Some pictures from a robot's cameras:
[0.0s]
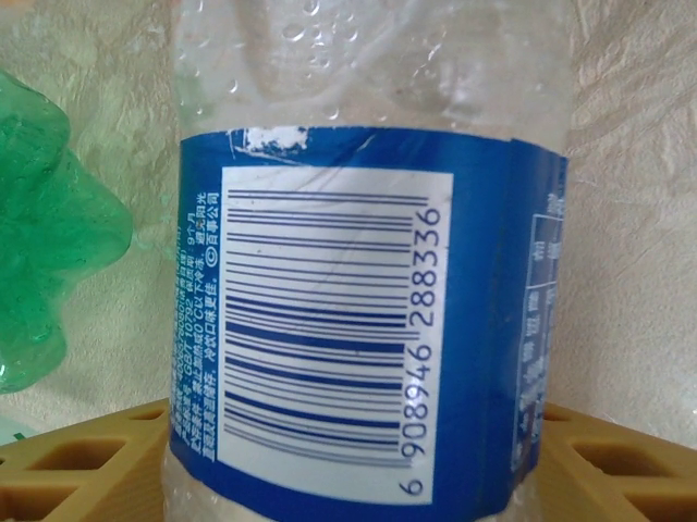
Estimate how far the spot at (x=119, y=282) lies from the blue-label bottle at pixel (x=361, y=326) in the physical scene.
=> 0.088 meters.
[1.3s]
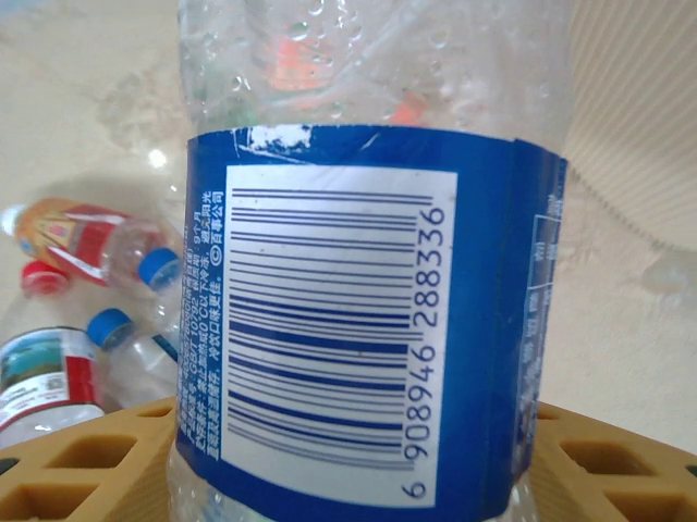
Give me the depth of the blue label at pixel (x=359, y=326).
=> 0.048 meters.
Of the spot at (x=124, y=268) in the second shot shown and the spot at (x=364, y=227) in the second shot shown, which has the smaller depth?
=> The spot at (x=364, y=227) in the second shot shown.
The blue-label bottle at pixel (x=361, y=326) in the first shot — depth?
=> 0.050 meters.
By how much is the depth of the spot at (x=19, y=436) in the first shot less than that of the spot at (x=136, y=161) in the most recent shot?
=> 0.265 meters.
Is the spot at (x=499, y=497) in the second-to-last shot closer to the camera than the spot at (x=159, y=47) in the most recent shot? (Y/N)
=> Y.
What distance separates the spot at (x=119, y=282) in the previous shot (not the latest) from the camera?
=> 0.113 meters.
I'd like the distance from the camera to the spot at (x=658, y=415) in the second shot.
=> 0.274 meters.
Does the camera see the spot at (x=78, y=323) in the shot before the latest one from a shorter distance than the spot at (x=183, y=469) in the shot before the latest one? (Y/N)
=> N.
